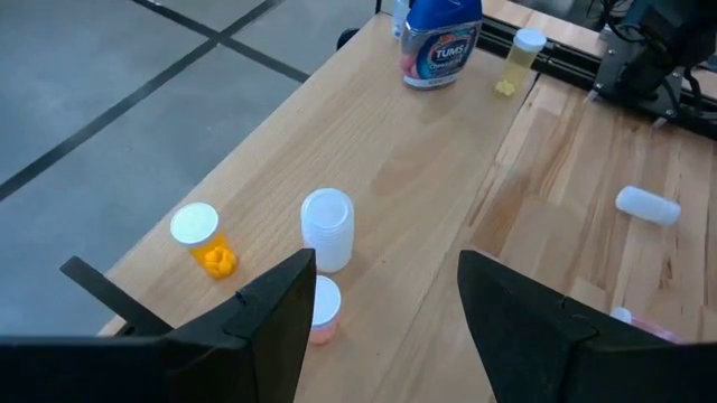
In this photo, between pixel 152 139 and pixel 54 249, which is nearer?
pixel 54 249

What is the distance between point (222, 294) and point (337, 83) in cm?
22.9

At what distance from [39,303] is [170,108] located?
36.08 inches

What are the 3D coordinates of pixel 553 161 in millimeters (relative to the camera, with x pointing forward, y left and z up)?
(518, -277, 62)

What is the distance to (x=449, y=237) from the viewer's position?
27.6 cm

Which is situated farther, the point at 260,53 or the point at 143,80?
the point at 260,53

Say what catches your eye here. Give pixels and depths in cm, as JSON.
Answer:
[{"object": "white bottle", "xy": [326, 227], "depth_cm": 20.8}, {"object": "large blue bottle", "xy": [441, 45], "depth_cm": 31.9}, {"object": "yellow-green bottle", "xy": [518, 58], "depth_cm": 33.6}, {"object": "orange bottle", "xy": [204, 237], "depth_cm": 20.0}, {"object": "pink bottle", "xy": [323, 310], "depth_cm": 18.2}]

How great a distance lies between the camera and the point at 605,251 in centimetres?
44.4

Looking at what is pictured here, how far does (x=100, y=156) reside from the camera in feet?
4.853

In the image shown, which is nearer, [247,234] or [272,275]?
[272,275]

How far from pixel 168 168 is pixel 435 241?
4.794 feet

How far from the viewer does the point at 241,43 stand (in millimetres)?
1923

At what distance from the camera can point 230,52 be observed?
187.7cm

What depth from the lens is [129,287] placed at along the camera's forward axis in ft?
0.800

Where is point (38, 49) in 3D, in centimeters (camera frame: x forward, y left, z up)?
(181.4, 162.5, 78.2)

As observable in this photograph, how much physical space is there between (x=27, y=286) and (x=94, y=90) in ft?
3.137

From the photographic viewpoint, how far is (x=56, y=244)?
1.269 meters

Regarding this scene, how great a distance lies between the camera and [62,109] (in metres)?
1.609
